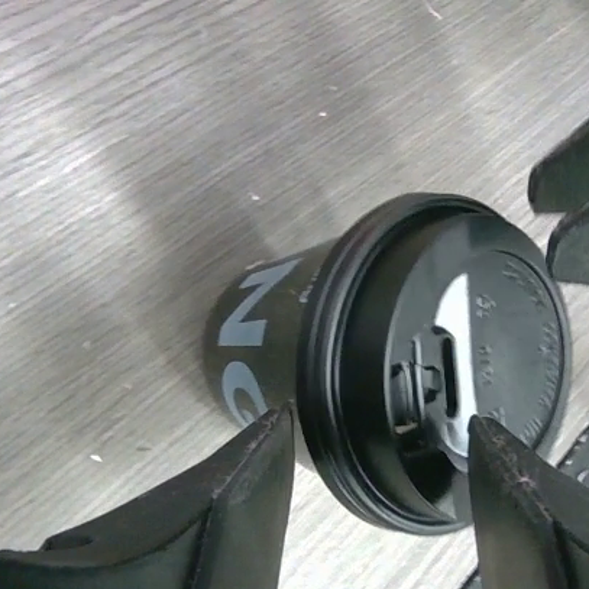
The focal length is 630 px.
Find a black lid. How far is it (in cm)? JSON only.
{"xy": [433, 346], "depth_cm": 14.3}
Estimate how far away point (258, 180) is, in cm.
22.7
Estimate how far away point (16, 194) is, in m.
0.180
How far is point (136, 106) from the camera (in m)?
0.198
